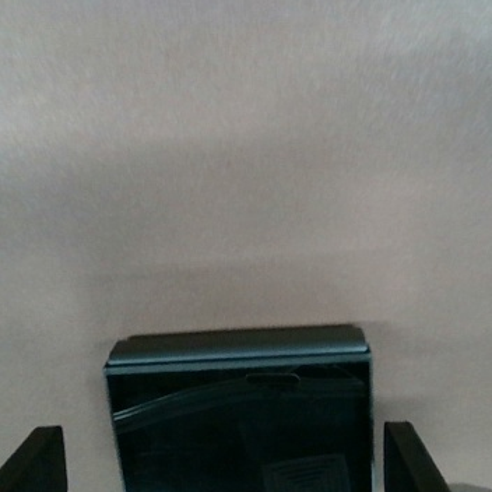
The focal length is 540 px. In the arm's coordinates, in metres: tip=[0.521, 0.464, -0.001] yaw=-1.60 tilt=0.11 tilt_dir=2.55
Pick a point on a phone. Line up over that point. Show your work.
Phone: at (245, 459)
Where the gripper would land: (224, 433)
Offset right in the image ≈ 0.007 m
Offset up in the image ≈ 0.000 m
Image right, in the arm's axes = (cos(yaw), sin(yaw)) = (cos(-1.60), sin(-1.60)) = (-0.029, -1.000)
Image up, in the arm's axes = (-sin(yaw), cos(yaw)) = (1.000, -0.029)
Move = offset right * image right + offset up * image up = 0.007 * (-0.029, -1.000) + 0.000 * (1.000, -0.029) = (0.000, -0.007) m
Goal = tip + move = (0.521, 0.464) + (0.000, -0.007) = (0.521, 0.457) m
Length of the move = sqrt(0.000^2 + (-0.007)^2) = 0.007 m
Lined up before the move (within 0.02 m)? 0.007 < 0.02, so yes
